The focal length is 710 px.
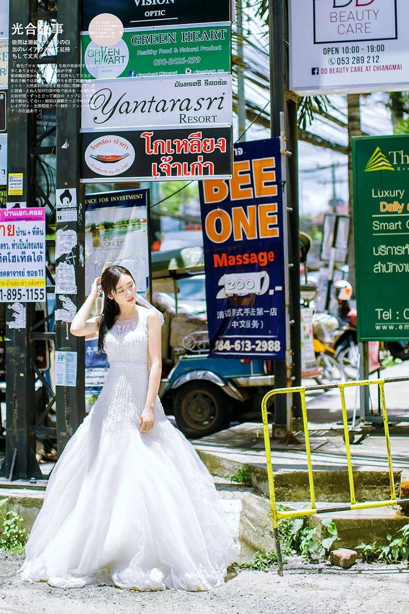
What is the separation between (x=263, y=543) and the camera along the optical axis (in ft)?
18.3

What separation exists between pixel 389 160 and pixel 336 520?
4.00 metres

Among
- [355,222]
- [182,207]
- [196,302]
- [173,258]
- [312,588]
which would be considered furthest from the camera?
[182,207]

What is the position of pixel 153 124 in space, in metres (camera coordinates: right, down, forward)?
(-0.46, -1.66, 6.46)

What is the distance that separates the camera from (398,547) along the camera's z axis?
5.25 metres

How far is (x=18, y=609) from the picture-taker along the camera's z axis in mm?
4441

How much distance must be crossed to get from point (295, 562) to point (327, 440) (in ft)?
8.00

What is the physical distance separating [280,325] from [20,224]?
9.37ft

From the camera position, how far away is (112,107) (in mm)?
6516

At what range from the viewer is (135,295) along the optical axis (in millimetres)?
5250

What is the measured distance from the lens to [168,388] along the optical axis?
8969 millimetres

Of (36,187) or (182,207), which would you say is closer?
(36,187)

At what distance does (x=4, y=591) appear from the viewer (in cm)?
476

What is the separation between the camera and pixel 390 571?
5051 mm

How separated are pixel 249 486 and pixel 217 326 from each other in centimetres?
209

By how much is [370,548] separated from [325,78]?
464 centimetres

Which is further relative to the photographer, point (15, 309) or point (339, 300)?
point (339, 300)

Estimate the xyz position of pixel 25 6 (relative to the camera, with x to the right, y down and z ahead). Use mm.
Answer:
(-1647, -2769, 6559)

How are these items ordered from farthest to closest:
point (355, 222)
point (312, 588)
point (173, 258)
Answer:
point (173, 258)
point (355, 222)
point (312, 588)

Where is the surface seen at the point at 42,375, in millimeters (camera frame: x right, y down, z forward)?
(-1511, 642, 6645)

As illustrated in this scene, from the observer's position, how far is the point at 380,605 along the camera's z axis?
442 centimetres

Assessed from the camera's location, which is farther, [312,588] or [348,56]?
[348,56]

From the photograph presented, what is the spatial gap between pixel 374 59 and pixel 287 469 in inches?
164
